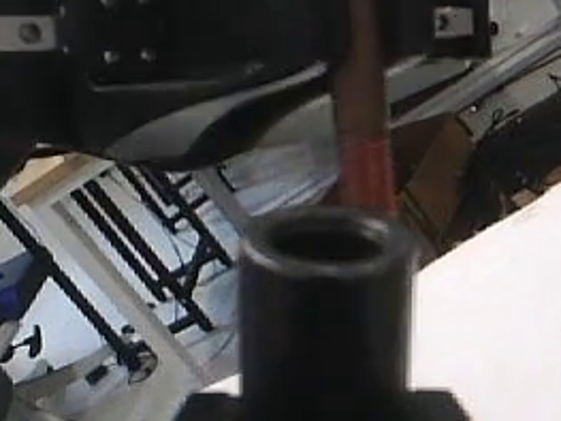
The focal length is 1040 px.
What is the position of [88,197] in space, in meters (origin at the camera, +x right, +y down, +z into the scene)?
(-0.515, -0.035, 2.838)

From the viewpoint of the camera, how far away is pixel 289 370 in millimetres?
104

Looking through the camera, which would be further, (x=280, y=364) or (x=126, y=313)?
(x=126, y=313)

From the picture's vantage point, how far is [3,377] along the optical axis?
2.19m

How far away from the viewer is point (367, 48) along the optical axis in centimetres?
16.8

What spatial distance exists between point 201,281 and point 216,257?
0.274 feet

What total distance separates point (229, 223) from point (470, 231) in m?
1.26

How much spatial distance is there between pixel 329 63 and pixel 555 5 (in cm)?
296.2

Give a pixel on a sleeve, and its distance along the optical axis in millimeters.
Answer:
(321, 330), 101 millimeters

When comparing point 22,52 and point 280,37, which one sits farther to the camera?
point 22,52

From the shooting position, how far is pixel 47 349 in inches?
114.74

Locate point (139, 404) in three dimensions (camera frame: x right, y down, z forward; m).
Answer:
(-0.349, 0.481, 2.643)

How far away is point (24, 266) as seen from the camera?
2707 mm

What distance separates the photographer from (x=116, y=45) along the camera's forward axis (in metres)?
0.21

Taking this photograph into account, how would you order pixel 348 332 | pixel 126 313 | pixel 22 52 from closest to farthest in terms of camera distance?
pixel 348 332 < pixel 22 52 < pixel 126 313

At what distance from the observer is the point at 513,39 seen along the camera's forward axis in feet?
10.18

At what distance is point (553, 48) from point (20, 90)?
2826mm

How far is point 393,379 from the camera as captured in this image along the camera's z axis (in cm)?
10.6
